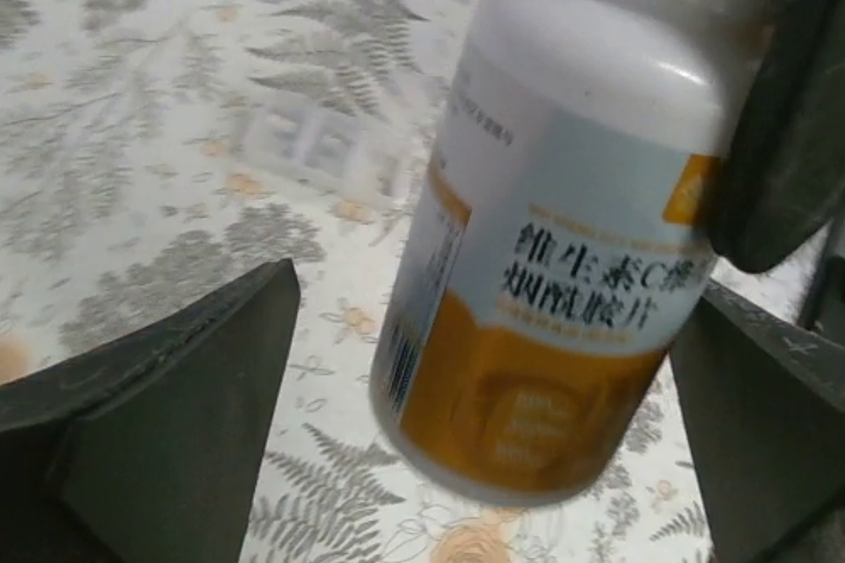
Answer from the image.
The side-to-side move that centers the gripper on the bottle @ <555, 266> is 1.1cm to the right.
